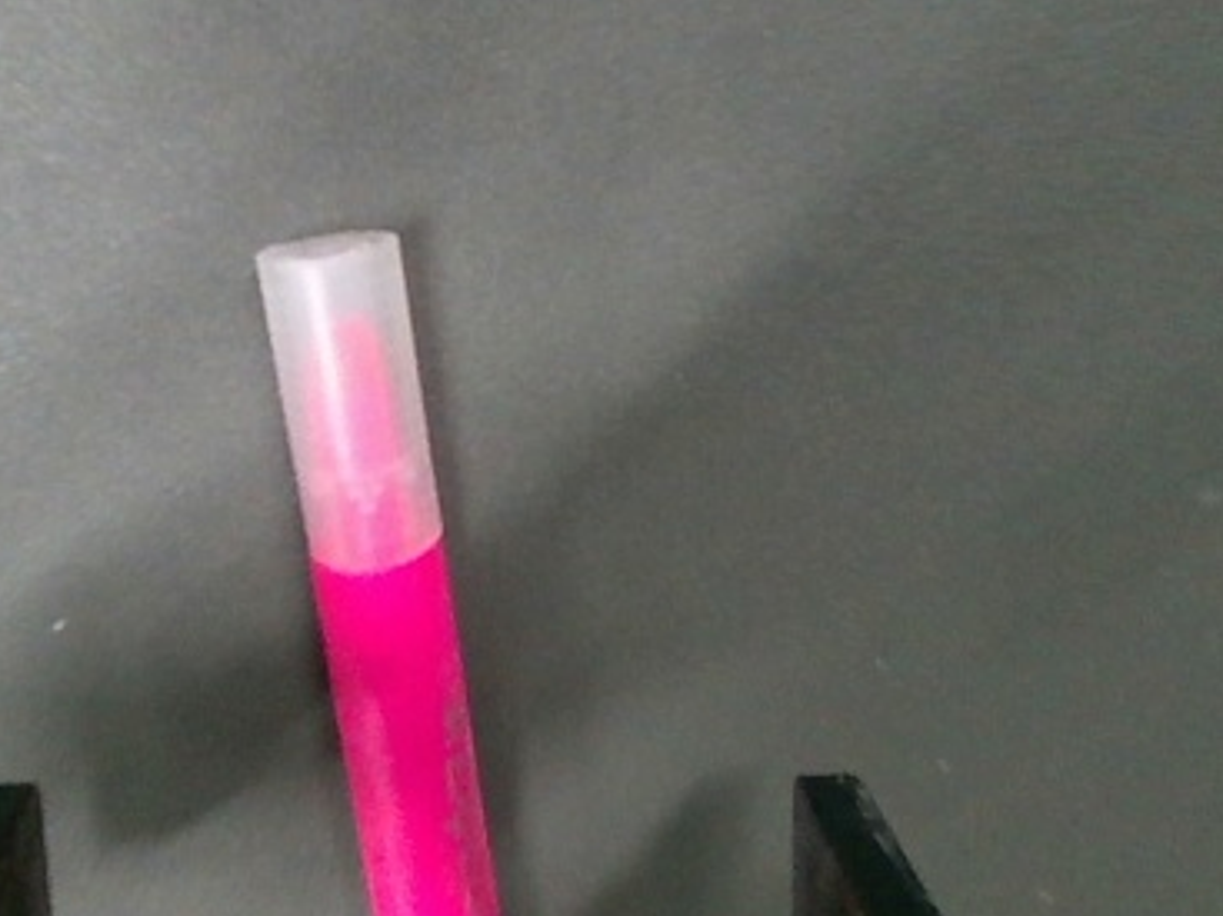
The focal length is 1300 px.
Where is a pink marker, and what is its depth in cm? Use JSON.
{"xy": [404, 734], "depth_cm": 15.3}
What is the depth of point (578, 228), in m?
0.151
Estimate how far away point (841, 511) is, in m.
0.164
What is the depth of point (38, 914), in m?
0.150
